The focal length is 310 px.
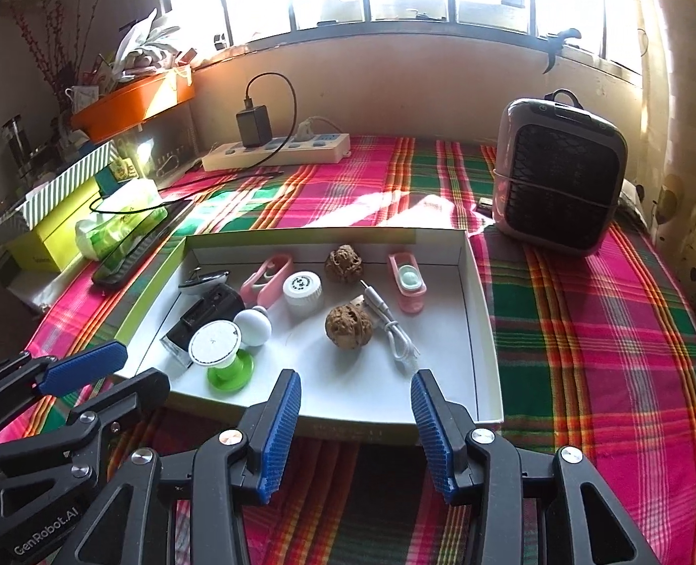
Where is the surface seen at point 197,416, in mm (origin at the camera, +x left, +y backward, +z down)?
(94, -162, 81)

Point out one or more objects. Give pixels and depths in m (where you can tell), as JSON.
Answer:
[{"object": "shallow white box", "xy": [481, 315], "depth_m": 0.168}, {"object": "white cable", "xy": [396, 335]}, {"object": "pink heater", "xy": [557, 179], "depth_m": 0.199}, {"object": "yellow box", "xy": [49, 234]}, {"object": "power strip", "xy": [283, 156], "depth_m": 0.436}]

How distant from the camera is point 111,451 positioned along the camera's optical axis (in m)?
0.144

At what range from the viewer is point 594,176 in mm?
177

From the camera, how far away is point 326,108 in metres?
0.506

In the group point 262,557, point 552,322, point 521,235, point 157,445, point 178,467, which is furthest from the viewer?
point 521,235

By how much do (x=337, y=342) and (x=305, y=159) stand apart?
33.6 centimetres

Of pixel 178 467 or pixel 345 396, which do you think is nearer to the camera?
pixel 178 467

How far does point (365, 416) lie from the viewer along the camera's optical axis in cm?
16.0

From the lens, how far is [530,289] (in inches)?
8.51

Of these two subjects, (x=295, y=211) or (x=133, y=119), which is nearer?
(x=295, y=211)

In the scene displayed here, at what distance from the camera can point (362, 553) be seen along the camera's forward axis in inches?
4.13

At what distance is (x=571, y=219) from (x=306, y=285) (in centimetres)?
22.5

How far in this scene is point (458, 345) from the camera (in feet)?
0.608

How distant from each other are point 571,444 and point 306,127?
506 millimetres

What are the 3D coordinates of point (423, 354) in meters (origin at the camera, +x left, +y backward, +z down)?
(-0.047, -0.185, 0.044)

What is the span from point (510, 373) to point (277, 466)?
15.2cm

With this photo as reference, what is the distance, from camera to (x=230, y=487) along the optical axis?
0.058m
